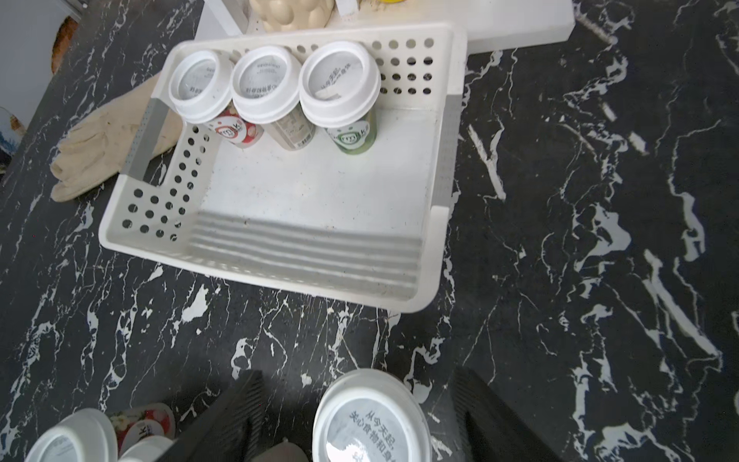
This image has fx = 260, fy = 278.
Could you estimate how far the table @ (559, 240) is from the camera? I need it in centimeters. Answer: 22.0 cm
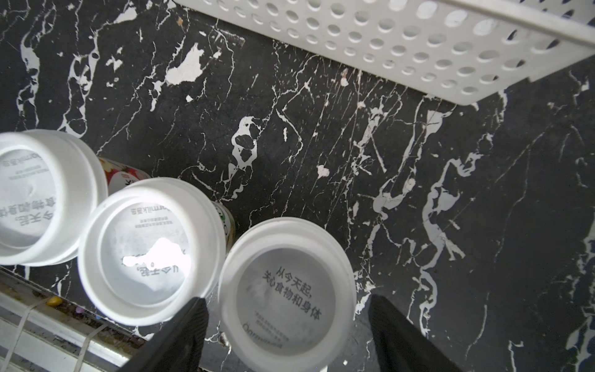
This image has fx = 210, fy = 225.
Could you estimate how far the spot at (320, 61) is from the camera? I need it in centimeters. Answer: 18.0 cm
